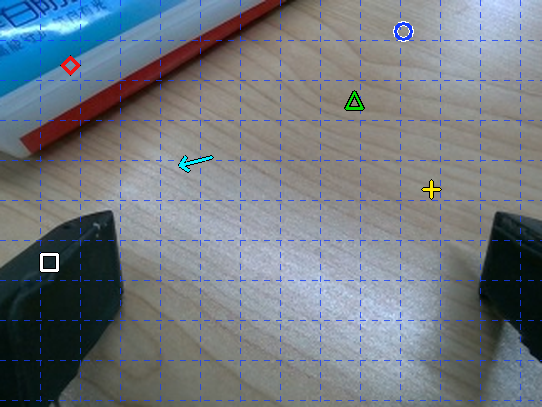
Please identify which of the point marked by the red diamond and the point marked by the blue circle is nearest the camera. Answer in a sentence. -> Looking at the point marked by the red diamond and the point marked by the blue circle, what sits nearer the lens is the point marked by the red diamond.
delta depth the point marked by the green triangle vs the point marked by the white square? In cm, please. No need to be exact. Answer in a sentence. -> The front-to-back separation from the point marked by the white square back to the point marked by the green triangle is 7 cm.
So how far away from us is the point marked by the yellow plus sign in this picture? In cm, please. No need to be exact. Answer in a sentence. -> The depth at the point marked by the yellow plus sign is 11 cm.
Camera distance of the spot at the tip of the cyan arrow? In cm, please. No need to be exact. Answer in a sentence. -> The depth at the spot at the tip of the cyan arrow is 11 cm.
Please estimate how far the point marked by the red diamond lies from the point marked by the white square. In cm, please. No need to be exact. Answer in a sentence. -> The segment joining the point marked by the red diamond and the point marked by the white square has a length of 6 cm.
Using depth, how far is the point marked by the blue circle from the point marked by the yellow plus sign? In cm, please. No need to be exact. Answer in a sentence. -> The straight-line distance between the point marked by the blue circle and the point marked by the yellow plus sign is 7 cm.
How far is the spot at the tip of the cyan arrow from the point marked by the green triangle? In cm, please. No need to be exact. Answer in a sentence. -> Between the spot at the tip of the cyan arrow and the point marked by the green triangle, the distance is 6 cm.
